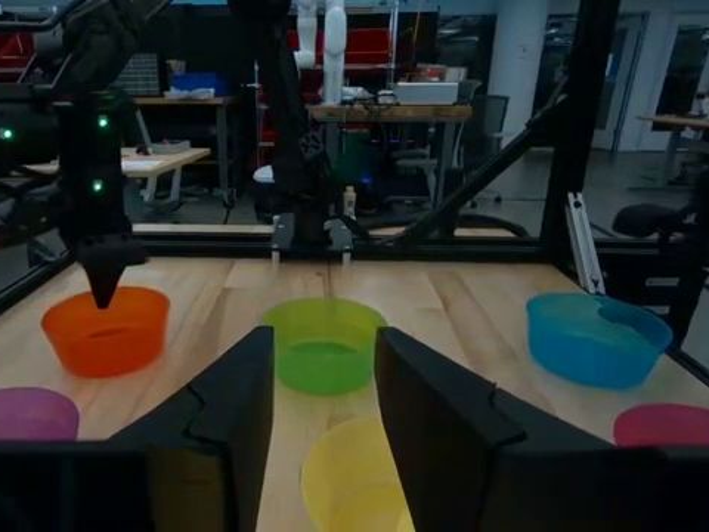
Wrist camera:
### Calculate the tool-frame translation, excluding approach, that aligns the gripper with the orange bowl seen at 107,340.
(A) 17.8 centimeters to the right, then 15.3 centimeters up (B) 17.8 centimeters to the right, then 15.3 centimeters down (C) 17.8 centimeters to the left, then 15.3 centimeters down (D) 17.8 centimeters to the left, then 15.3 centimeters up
(C)

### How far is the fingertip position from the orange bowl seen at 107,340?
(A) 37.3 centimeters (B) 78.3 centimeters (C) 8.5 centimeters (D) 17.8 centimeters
(A)

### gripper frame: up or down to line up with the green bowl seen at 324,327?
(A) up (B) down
(B)

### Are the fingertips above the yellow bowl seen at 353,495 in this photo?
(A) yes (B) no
(A)

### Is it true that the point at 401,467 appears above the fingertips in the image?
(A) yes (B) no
(B)

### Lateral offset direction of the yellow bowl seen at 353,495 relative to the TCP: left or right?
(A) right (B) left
(A)

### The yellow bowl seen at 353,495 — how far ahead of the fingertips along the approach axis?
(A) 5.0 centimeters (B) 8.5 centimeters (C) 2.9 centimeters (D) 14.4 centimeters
(D)

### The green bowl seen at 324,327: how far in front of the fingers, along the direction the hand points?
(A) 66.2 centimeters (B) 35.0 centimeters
(B)

